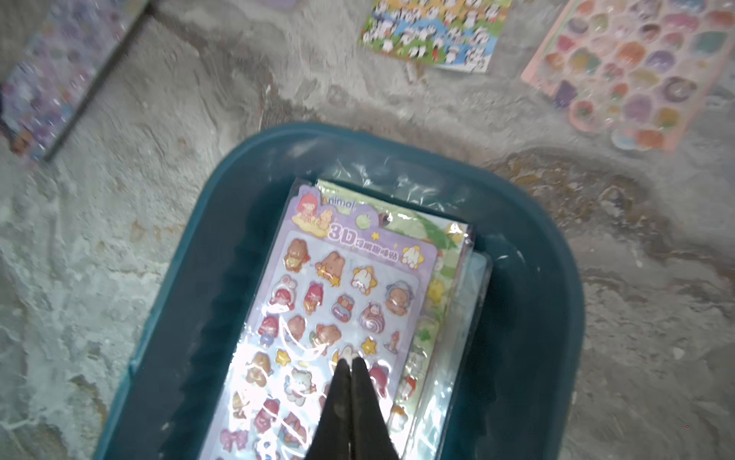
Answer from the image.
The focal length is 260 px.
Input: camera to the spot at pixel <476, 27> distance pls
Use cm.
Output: Around 18.7cm.
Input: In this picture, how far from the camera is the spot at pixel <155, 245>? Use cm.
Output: Roughly 20.2cm from the viewpoint.
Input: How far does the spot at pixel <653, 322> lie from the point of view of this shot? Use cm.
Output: That's 14.5cm.
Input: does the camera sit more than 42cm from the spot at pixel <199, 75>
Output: nope
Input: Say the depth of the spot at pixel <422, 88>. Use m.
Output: About 0.188m.
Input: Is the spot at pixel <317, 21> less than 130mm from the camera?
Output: nope
